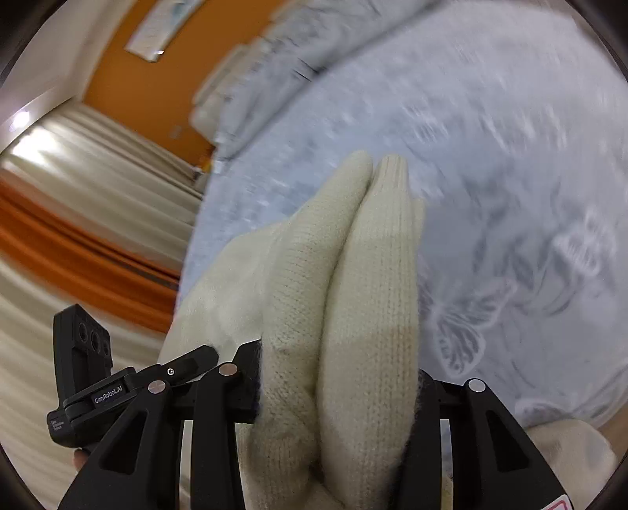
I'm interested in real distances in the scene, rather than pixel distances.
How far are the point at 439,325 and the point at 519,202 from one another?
157 mm

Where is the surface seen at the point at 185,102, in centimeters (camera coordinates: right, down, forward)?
(-118.0, -147.3, 162.2)

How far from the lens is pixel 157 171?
1.75 metres

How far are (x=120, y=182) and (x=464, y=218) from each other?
85.26 inches

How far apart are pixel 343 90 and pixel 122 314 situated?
160.8cm

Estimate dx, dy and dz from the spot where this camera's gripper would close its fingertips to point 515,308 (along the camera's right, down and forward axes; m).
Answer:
(0.173, 0.002, 0.026)

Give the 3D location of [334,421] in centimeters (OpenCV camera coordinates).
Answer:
(0.6, 4.9, 6.4)

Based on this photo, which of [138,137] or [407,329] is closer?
[407,329]

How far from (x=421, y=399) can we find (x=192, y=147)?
2.65 metres

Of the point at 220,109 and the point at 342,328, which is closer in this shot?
the point at 342,328

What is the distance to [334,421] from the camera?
64 mm

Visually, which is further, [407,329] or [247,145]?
[247,145]

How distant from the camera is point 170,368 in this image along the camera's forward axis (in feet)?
0.43

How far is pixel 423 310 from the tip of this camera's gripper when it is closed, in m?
0.14

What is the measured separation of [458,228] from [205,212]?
106.6cm

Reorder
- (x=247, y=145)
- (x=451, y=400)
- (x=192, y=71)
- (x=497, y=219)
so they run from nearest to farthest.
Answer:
(x=451, y=400)
(x=497, y=219)
(x=247, y=145)
(x=192, y=71)

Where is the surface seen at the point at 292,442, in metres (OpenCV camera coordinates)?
(-0.007, 0.059, 0.064)

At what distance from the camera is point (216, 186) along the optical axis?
1134 millimetres

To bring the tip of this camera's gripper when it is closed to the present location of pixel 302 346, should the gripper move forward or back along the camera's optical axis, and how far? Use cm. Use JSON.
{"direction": "back", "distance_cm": 5.0}

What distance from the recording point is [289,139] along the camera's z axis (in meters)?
0.70

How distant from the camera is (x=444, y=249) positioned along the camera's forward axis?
22.9 centimetres

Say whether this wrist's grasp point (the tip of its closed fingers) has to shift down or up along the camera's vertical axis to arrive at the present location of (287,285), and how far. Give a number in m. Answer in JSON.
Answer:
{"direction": "up", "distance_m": 0.028}

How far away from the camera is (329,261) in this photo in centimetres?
9.4

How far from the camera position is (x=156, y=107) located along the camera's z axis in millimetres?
1581

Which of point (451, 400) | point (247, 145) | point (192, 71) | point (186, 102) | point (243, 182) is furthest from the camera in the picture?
point (186, 102)

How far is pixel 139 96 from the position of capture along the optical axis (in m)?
1.43

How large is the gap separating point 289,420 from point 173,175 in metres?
2.52
